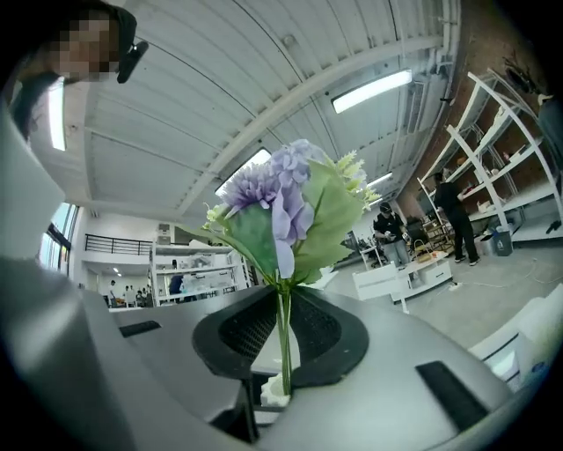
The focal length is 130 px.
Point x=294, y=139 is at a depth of 199.9 centimetres.
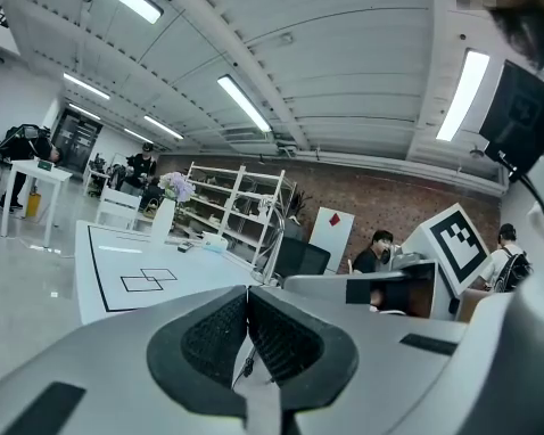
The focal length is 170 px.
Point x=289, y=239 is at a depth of 155.5 centimetres.
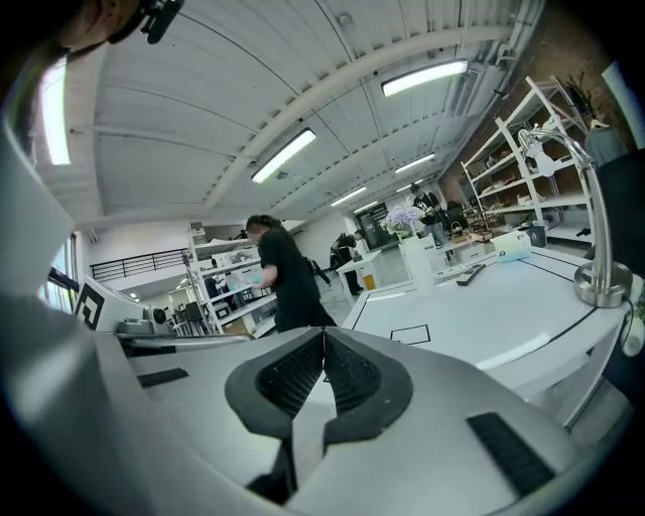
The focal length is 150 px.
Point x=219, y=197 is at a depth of 239.2 centimetres.
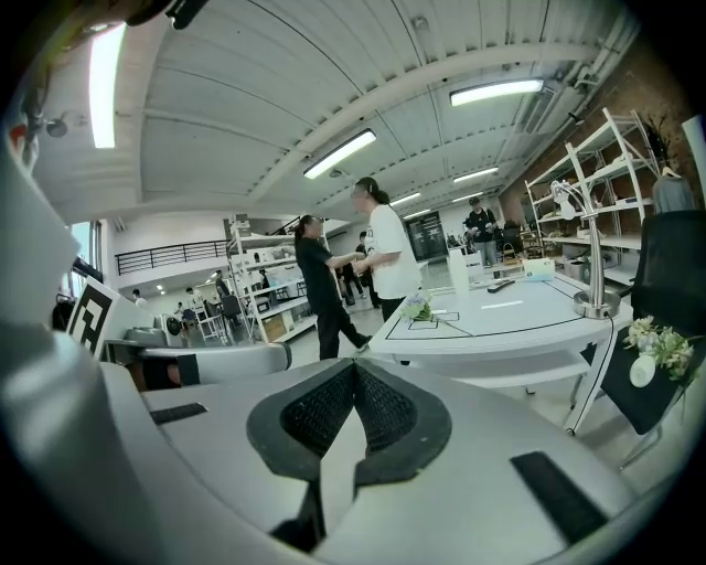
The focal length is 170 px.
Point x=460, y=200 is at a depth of 479.0 centimetres.
